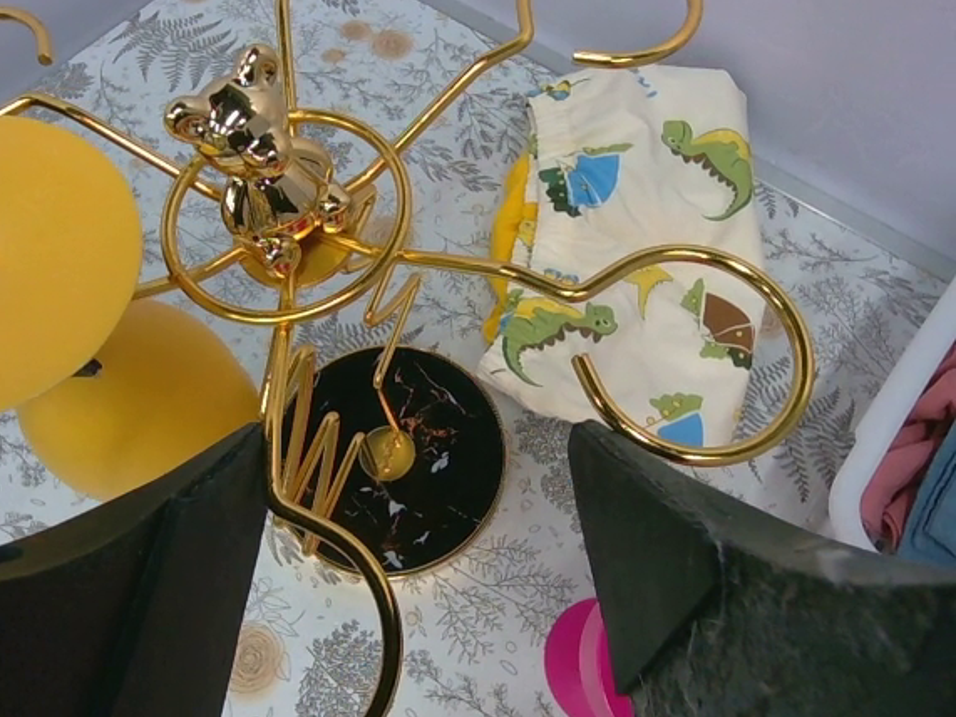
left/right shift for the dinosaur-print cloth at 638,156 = right by 6.0 inches
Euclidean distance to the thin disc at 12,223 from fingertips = 4.1 inches
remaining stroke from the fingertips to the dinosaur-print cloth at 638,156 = 13.0 inches
